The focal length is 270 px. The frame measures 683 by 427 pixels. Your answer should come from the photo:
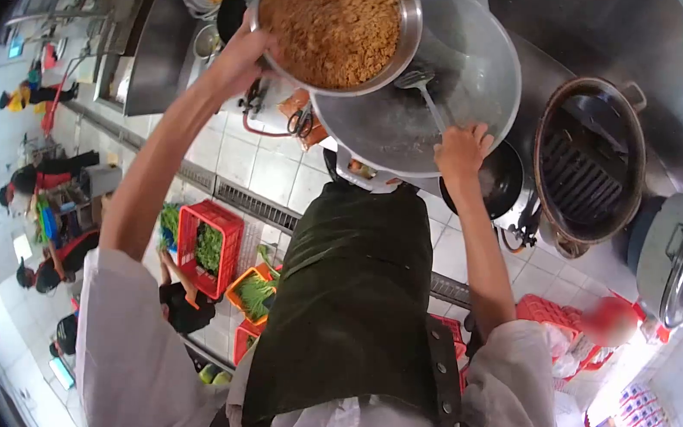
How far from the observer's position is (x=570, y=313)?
46.70 inches

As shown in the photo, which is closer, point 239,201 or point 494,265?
point 494,265

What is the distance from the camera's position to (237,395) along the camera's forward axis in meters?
0.195

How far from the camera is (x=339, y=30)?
358 millimetres

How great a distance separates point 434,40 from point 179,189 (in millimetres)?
2065

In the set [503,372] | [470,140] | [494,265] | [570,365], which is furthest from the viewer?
[570,365]

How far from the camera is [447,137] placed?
41.2cm

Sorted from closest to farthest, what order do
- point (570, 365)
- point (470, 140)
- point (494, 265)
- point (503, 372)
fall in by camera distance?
1. point (503, 372)
2. point (494, 265)
3. point (470, 140)
4. point (570, 365)

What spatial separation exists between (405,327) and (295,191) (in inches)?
55.06

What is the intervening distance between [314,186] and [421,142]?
1.037 meters

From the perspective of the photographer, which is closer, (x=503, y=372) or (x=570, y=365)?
(x=503, y=372)

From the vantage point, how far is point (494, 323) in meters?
0.354

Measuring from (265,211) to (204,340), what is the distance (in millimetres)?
1704

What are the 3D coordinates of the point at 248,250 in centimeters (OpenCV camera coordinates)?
(-68.8, 27.3, 186.1)

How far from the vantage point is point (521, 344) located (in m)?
0.264

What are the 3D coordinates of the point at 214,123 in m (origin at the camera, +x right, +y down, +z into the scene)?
(-0.855, -0.594, 1.547)

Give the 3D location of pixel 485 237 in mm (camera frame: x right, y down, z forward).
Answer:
(221, 38, 365)

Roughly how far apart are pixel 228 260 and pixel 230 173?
608 mm

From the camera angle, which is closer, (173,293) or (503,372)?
(503,372)

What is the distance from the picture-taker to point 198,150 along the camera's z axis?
1.644 metres

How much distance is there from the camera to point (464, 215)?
0.386m

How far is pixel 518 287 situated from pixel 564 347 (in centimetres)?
56.0

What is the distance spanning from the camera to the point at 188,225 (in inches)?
67.63
